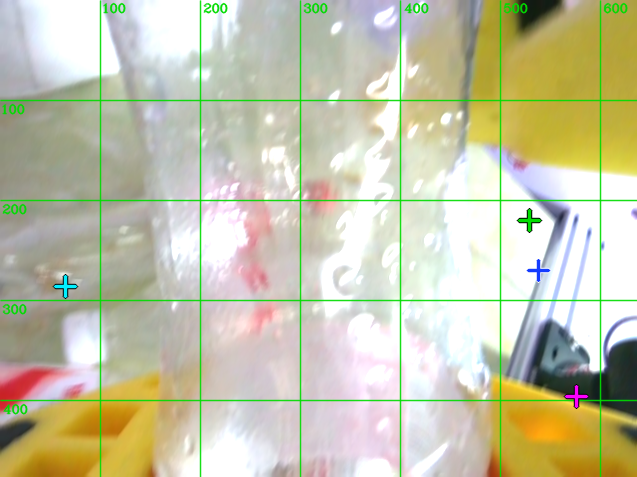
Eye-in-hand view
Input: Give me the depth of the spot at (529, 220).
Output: About 0.536 metres
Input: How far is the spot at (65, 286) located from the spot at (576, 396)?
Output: About 0.437 metres
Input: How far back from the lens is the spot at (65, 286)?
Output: About 0.262 metres
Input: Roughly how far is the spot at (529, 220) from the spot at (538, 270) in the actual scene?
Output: About 0.072 metres
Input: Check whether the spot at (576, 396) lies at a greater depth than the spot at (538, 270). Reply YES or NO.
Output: NO
